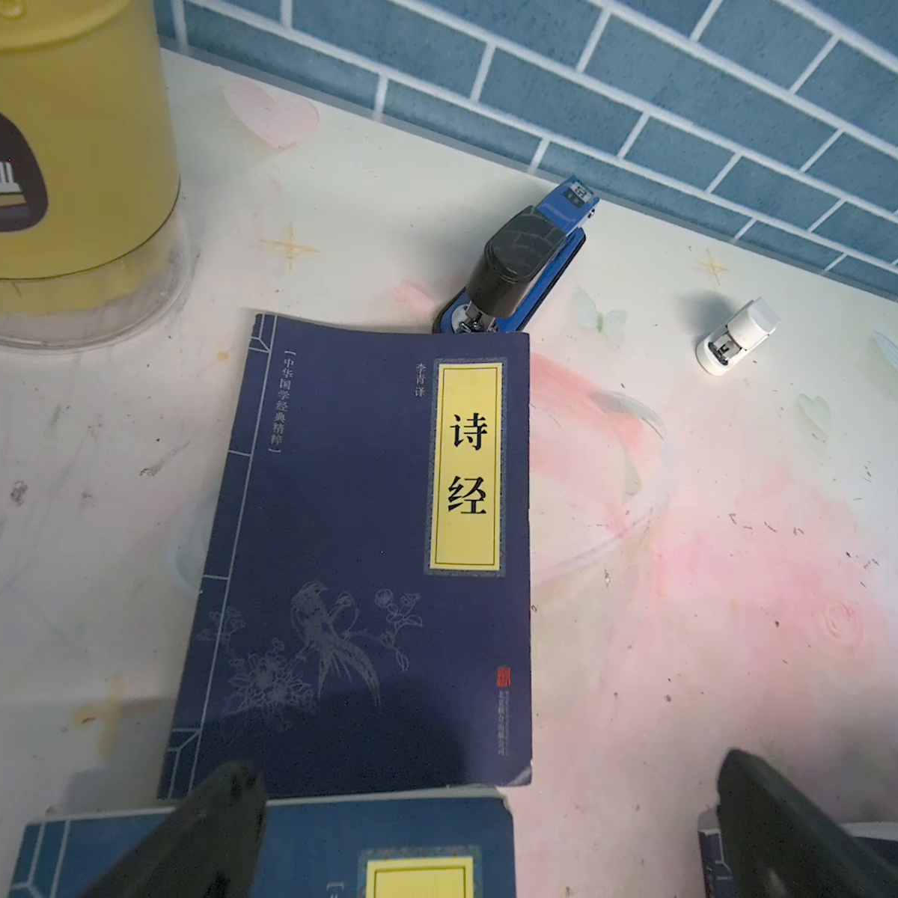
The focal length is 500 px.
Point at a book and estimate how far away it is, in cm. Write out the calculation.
Position in the image: (358, 665)
Endpoints: (206, 557), (528, 557)
Size in pixels = 528 - 206 = 322 px
True size ≈ 12.6 cm
Distance = focal length · true size / size in pixels = 500 · 12.6 / 322 = 19.6 cm
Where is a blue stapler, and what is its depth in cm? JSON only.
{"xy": [533, 248], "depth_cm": 24.6}
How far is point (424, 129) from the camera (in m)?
0.361
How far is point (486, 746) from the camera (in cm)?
19.4
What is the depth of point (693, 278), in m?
0.384
